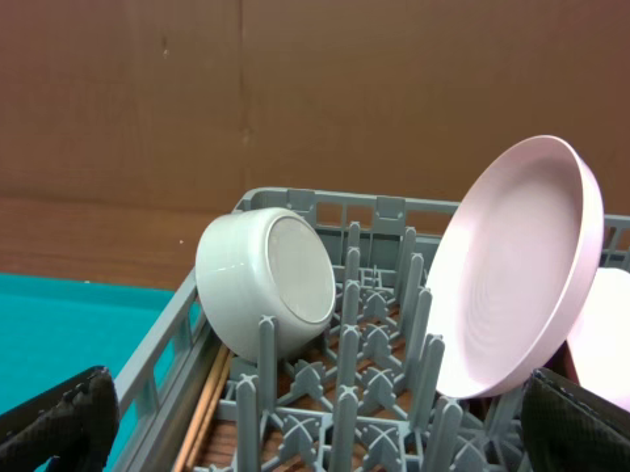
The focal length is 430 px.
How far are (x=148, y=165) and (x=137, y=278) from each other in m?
0.213

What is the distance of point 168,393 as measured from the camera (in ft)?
0.803

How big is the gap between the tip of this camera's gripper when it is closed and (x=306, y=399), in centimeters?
23.0

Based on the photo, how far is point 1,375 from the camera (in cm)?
32.8

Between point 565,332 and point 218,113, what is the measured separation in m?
0.497

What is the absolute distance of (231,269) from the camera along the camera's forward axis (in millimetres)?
273

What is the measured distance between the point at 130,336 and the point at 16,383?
87 millimetres

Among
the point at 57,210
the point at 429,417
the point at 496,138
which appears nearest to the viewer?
the point at 429,417

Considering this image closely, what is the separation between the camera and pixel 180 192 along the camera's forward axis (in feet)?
2.061

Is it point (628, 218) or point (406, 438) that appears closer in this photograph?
point (406, 438)

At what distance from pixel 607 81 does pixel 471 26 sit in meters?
0.181

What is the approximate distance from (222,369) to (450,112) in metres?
0.420

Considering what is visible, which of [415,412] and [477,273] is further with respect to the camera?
[477,273]

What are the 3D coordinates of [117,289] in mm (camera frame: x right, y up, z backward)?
(-194, -52, -418)

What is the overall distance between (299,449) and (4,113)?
0.633 meters

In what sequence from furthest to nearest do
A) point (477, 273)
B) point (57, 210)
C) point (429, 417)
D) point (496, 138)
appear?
point (57, 210) → point (496, 138) → point (477, 273) → point (429, 417)

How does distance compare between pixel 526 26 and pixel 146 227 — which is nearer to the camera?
pixel 526 26

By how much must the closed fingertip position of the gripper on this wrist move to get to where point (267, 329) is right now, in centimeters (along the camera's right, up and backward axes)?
(-3.0, -2.4, -17.0)

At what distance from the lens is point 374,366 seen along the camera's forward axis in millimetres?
353

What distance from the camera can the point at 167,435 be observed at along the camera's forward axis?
24.0 centimetres

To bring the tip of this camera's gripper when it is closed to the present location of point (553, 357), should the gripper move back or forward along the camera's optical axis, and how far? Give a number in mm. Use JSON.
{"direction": "forward", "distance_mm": 123}

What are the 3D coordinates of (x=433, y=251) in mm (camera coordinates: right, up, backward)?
(124, -16, -446)

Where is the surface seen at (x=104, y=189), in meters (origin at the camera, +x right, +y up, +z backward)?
(-0.317, 0.070, -0.640)

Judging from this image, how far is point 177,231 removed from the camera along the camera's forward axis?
1.898ft

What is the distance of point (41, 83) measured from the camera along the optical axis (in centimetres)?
58.0

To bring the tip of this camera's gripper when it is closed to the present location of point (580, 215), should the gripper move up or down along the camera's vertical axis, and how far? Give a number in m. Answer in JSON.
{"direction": "up", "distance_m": 0.045}

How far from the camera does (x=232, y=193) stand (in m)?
0.621
